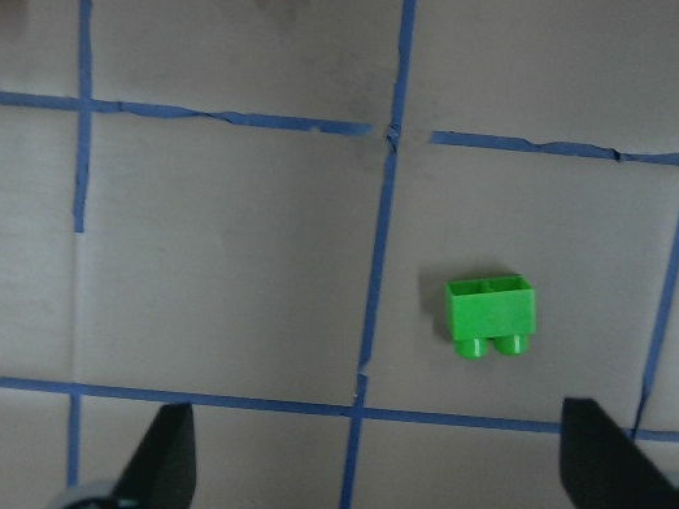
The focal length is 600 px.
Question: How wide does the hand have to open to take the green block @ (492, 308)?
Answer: It measures about 6.5 centimeters.

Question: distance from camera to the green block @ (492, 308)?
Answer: Roughly 46.0 centimeters from the viewpoint.

